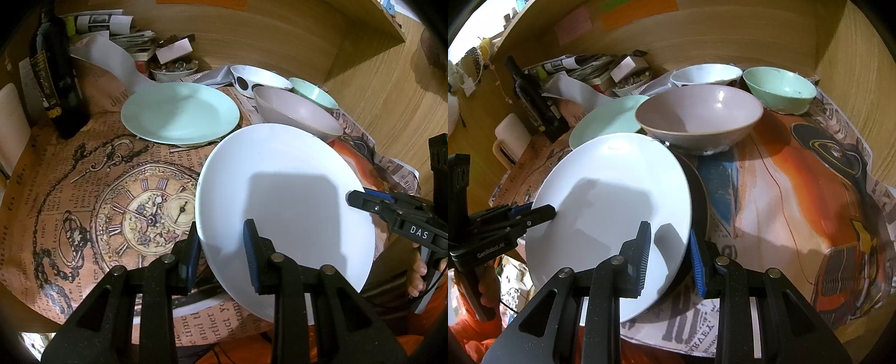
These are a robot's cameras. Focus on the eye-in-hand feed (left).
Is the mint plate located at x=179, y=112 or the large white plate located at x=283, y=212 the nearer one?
the large white plate

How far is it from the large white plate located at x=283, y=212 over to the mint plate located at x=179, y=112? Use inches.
8.5 in

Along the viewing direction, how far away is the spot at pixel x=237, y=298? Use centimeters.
8.5 cm

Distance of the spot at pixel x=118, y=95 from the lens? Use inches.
8.6 in

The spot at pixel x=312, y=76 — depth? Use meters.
0.418 m

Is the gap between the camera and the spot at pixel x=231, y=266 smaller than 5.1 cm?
nope

